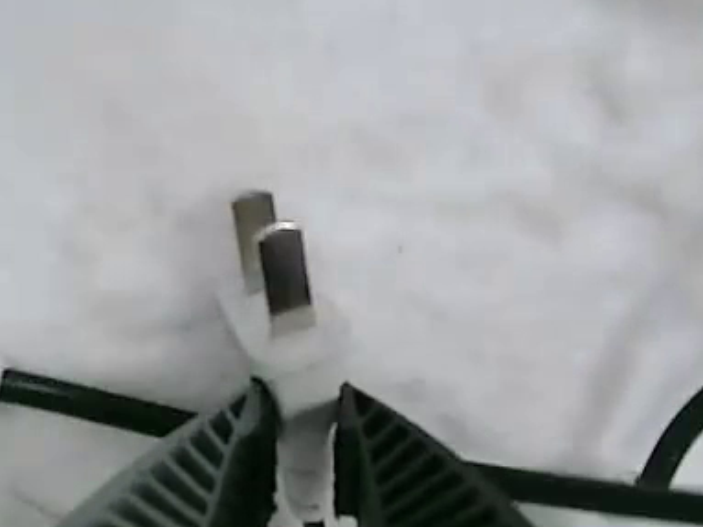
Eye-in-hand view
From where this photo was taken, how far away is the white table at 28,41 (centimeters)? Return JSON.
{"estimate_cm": 10.7}
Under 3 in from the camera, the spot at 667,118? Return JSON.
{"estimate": false}
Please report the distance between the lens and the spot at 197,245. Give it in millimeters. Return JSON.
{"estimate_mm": 125}
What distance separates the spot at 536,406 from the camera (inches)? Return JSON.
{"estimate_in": 5.9}
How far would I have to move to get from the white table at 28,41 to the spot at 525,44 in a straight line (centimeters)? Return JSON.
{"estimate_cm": 6.8}
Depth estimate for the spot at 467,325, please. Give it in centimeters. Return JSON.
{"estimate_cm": 13.9}
